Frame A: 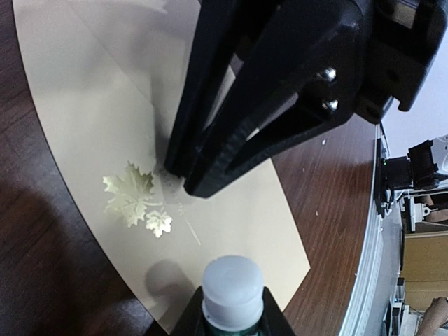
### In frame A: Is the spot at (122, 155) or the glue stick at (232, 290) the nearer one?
the glue stick at (232, 290)

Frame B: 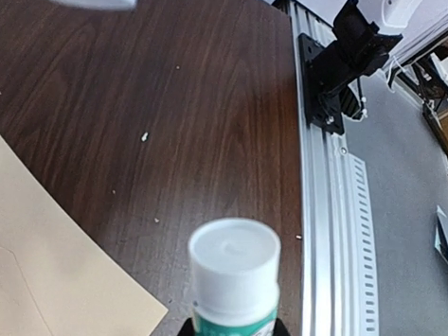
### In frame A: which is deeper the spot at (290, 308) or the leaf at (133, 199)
the spot at (290, 308)

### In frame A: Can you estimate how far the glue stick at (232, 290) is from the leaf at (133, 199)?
approx. 2.1 in

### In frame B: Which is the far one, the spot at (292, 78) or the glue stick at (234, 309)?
the spot at (292, 78)

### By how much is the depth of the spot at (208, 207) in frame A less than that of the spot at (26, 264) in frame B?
2.9 in

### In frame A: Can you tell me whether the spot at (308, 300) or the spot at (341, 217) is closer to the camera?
the spot at (308, 300)

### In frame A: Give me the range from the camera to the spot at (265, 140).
approx. 3.7 in

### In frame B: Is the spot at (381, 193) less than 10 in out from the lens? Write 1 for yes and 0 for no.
0

